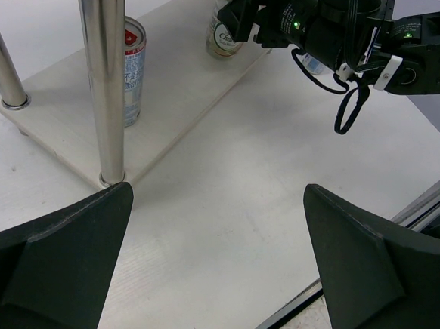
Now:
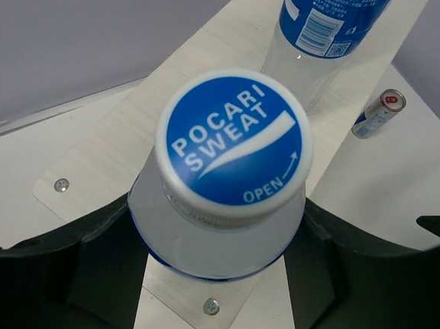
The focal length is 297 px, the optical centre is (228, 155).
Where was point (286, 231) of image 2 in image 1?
moved
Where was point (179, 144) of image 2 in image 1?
moved
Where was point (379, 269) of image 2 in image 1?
on the gripper
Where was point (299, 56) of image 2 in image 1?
out of view
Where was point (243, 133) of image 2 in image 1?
moved
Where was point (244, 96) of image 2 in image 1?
moved
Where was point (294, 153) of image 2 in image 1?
moved
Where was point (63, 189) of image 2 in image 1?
out of view
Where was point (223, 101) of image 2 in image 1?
moved
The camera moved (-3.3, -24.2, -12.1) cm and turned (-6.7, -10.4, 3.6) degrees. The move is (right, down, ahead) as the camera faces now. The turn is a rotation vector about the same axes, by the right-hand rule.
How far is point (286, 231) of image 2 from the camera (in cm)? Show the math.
Match in image 1: it moved, so can't triangulate
Depth by eye ~ 10.1 cm
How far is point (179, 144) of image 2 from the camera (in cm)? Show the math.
Match in image 1: it moved, so can't triangulate
Depth by eye ~ 7.0 cm
